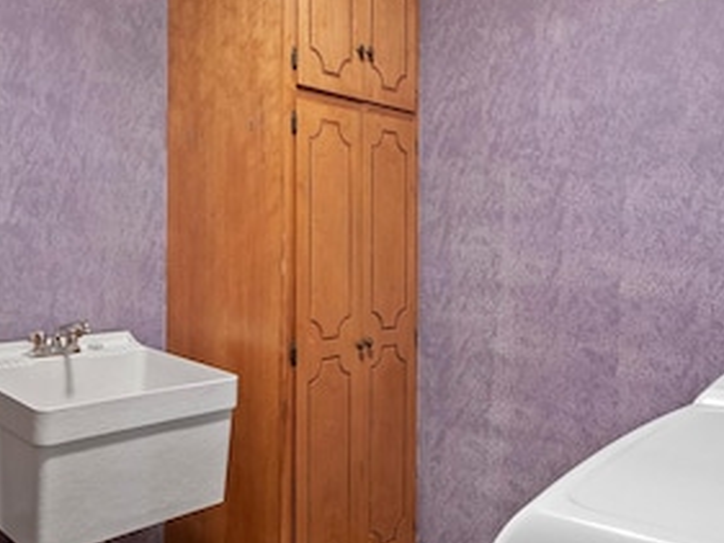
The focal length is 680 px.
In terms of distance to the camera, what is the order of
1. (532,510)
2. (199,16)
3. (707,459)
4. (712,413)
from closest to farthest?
(532,510) < (707,459) < (712,413) < (199,16)

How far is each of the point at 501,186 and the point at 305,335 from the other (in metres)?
0.84

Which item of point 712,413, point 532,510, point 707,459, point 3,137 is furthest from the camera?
point 3,137

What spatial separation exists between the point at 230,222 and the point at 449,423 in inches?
42.2

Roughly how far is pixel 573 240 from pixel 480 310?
38cm

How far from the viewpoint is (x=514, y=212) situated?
92.6 inches

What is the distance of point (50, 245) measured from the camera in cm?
199

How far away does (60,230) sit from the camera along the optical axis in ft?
6.59

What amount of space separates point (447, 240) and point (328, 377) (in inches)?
26.7

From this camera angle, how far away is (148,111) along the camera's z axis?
7.38 ft

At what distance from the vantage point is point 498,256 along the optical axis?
7.84 ft

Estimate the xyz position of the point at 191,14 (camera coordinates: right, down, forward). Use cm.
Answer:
(-58, -87, 221)

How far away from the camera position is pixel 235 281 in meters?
2.13

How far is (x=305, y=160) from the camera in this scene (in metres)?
2.07

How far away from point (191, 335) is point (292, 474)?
1.88 ft

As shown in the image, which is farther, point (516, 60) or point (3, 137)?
point (516, 60)

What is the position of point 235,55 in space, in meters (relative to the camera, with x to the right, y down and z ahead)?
(-0.41, -0.69, 2.09)

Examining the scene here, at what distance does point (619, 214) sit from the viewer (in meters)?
2.18

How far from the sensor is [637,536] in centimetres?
70

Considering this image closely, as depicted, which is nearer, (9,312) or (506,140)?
(9,312)

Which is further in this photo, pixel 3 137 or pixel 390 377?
pixel 390 377

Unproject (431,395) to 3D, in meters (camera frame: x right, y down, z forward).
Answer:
(0.23, 0.44, 2.57)

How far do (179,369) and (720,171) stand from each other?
5.35ft
